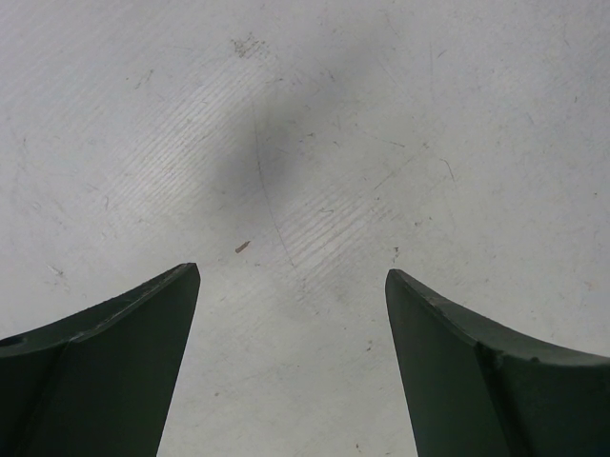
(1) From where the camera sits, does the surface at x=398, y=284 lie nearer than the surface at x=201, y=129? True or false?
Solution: True.
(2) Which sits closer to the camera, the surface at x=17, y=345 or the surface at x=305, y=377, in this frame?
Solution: The surface at x=17, y=345.
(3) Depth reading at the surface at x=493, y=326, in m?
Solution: Approximately 0.087 m.
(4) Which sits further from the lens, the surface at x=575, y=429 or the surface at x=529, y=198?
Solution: The surface at x=529, y=198.
